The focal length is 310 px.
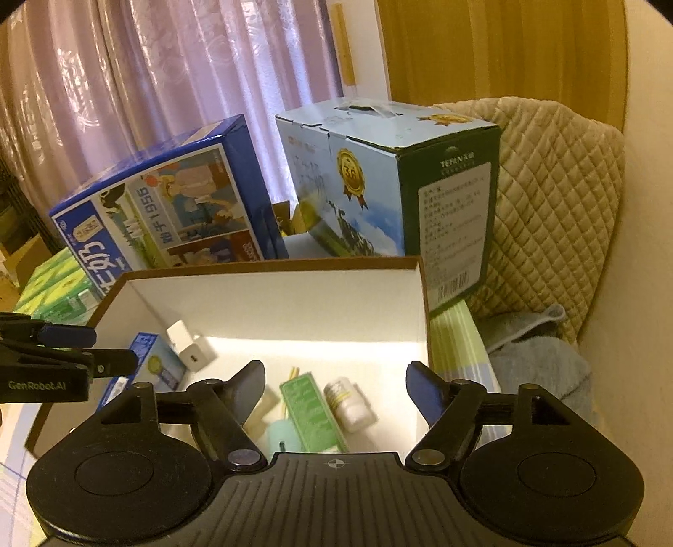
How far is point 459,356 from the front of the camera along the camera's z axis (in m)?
0.308

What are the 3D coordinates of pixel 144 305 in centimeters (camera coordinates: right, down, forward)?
(-25.0, 1.9, 35.8)

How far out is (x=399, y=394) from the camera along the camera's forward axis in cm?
29.1

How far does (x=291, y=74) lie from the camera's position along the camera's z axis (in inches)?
39.61

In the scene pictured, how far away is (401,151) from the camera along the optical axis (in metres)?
0.203

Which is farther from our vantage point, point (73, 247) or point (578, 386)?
point (578, 386)

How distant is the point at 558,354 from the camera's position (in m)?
0.442

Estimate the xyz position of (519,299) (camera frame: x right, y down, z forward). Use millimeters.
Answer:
(351, 17, 530)

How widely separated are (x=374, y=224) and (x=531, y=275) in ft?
1.287

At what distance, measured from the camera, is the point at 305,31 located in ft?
2.862

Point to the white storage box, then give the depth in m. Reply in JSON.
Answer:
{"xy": [274, 295], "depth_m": 0.306}

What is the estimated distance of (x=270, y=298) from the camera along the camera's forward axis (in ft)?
1.017

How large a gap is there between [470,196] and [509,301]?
356 mm

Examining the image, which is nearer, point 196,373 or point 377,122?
point 377,122

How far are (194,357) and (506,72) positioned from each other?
1.912 ft

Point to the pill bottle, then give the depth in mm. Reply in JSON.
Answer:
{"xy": [349, 403], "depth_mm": 263}

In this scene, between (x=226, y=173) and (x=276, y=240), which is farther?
(x=276, y=240)

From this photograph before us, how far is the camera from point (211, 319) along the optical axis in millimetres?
356

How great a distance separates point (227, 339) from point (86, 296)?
0.252m
